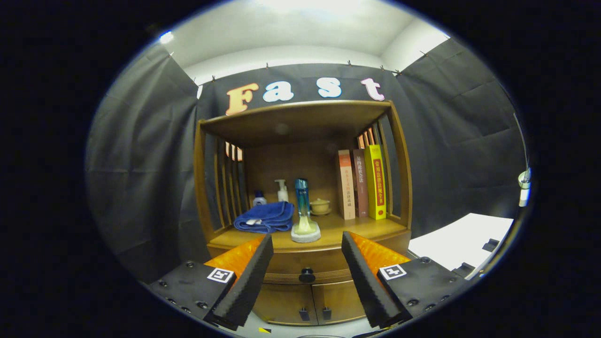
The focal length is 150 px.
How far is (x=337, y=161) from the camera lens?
0.567 metres

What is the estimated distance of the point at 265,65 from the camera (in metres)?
1.158

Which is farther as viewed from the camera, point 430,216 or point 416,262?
point 430,216

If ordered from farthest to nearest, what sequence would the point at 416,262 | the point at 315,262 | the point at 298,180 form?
1. the point at 298,180
2. the point at 315,262
3. the point at 416,262

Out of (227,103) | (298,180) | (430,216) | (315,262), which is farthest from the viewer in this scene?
(227,103)

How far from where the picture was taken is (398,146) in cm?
35.5

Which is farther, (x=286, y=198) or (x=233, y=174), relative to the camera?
(x=286, y=198)

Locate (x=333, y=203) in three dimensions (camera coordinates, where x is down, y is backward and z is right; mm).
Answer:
(150, -694, 135)

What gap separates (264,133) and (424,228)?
141.3cm

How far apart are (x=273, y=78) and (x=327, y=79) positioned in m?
0.481

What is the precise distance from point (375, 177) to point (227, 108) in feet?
4.201

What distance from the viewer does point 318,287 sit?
11.53 inches

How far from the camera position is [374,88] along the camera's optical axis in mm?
1073

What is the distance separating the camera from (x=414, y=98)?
1020 millimetres

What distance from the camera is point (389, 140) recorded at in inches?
35.85

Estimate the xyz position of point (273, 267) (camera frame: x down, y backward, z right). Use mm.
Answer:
(272, -321, -78)

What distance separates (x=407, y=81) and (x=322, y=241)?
72.30 inches

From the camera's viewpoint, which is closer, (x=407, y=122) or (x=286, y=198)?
(x=286, y=198)

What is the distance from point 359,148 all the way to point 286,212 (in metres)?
0.473

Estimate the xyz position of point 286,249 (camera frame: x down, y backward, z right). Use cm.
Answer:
(20.6, -33.2, -4.5)

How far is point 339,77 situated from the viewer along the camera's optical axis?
3.584 feet

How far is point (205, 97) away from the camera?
1098 millimetres

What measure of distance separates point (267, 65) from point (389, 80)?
1249mm
